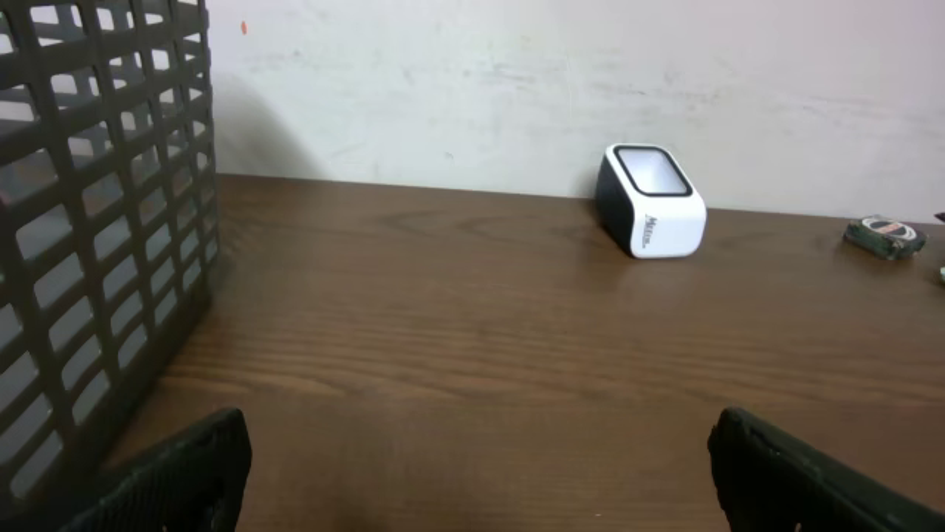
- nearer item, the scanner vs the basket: The basket
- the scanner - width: 11.9 centimeters
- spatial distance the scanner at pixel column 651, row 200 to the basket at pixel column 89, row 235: 44.6 centimeters
